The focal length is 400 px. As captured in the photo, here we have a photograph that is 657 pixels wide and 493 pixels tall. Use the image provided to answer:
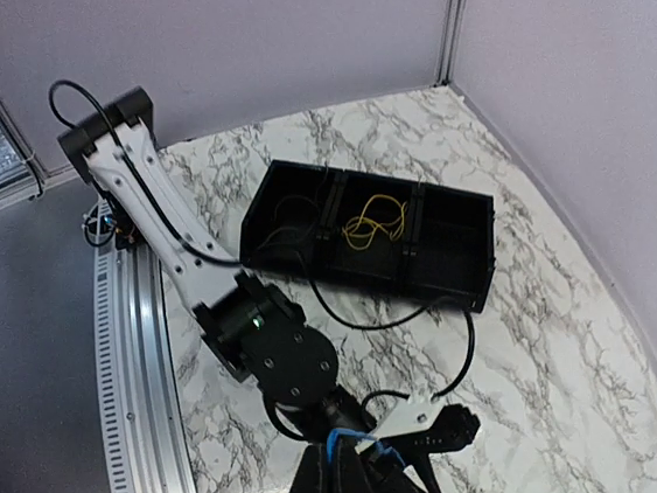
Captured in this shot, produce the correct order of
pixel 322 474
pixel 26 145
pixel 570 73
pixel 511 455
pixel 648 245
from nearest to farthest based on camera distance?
pixel 322 474
pixel 511 455
pixel 648 245
pixel 570 73
pixel 26 145

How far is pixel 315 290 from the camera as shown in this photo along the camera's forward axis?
0.593 metres

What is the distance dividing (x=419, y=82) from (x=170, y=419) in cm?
93.3

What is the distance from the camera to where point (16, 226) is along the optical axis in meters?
0.707

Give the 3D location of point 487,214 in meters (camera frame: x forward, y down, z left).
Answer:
(0.572, -0.049, -0.238)

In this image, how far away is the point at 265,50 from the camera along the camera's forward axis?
776 mm

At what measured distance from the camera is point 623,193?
53.2 centimetres

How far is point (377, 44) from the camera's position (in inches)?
33.29

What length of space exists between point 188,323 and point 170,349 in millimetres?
49

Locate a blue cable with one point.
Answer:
(333,443)

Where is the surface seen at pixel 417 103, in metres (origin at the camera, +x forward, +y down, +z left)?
(0.867, -0.327, -0.202)

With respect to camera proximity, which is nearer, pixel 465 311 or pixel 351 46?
pixel 465 311

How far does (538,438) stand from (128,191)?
56.6 cm

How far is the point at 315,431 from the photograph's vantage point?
1.029 ft

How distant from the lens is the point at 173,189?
33.0cm

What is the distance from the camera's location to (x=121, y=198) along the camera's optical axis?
0.312m

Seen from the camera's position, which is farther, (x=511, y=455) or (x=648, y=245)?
(x=648, y=245)

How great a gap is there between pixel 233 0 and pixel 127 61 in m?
0.243
